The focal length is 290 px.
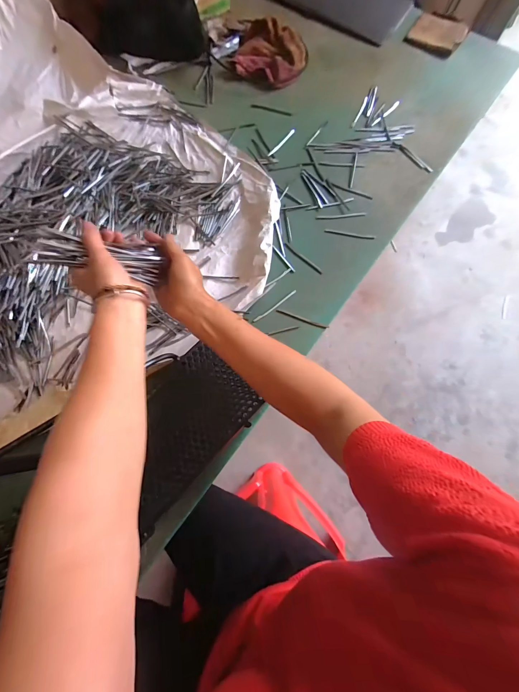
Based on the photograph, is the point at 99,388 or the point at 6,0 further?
the point at 6,0

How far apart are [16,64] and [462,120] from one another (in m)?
1.091

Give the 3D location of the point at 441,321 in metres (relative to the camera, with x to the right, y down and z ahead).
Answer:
(0.844, -0.112, 1.327)

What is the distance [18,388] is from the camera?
0.518 m

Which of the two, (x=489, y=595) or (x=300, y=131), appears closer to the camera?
(x=489, y=595)

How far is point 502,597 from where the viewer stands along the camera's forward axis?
15.4cm

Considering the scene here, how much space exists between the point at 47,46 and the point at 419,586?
1.206 metres

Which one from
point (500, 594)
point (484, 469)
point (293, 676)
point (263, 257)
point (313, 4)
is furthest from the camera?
point (484, 469)

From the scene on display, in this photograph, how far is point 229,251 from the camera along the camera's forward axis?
58.6 cm

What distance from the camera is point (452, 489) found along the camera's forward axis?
21.5 cm

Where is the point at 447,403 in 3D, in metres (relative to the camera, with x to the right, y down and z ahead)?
(0.753, 0.229, 1.148)

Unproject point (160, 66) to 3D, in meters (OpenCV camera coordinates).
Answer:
(-0.256, -0.725, 0.743)

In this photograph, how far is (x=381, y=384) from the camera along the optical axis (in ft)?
3.826

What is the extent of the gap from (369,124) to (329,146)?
134 mm

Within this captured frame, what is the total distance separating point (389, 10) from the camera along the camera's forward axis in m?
0.794

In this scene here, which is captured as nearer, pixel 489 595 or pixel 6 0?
pixel 489 595

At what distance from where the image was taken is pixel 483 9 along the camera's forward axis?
3.991 ft

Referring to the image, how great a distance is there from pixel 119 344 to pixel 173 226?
0.391 metres

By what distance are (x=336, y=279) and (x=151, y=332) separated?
37.6 centimetres

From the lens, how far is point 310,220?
62.9cm

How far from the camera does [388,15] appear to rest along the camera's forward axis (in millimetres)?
795

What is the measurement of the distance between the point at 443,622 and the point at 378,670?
0.056 m

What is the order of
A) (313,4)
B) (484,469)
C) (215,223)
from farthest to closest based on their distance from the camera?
(484,469) → (313,4) → (215,223)
